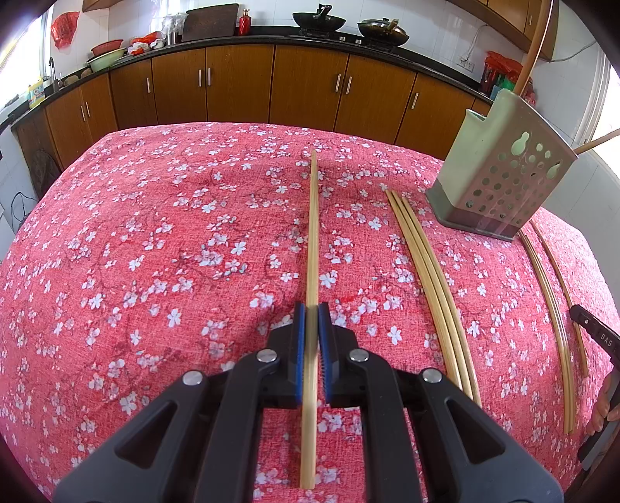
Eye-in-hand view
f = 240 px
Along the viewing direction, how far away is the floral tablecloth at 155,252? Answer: Roughly 0.137 m from the viewpoint.
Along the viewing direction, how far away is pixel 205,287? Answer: Roughly 0.128 m from the viewpoint.
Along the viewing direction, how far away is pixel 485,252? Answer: Roughly 0.185 m from the viewpoint.
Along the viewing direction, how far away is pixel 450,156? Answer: Roughly 0.186 m from the viewpoint.
